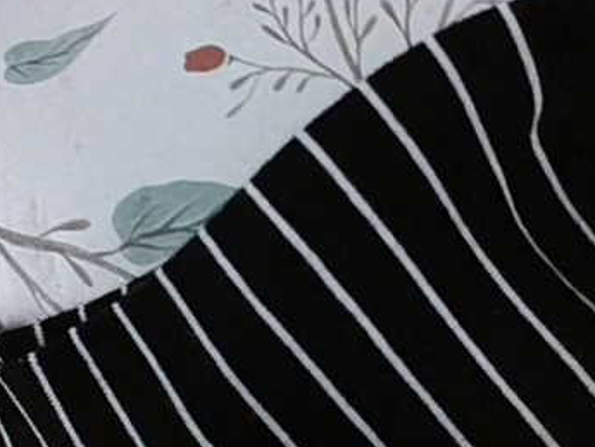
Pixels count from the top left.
Prompt: how far between the surface at (363, 45) and the surface at (299, 349)
I need it in cm. Just the number.
Response: 5.6

Prompt: Estimate depth: the surface at (264, 57). I need it in cm. Just the number.
Response: 10.8

Prompt: I'd like the distance from the camera to the surface at (373, 292). I need it in cm. Just the number.
Response: 9.3

Prompt: depth of the surface at (299, 349)
I need it in cm. Just the number.
Response: 9.5

Prompt: Please compare the surface at (475, 50) and the surface at (128, 164) and say which is nearer to the camera.
Response: surface at (475, 50)

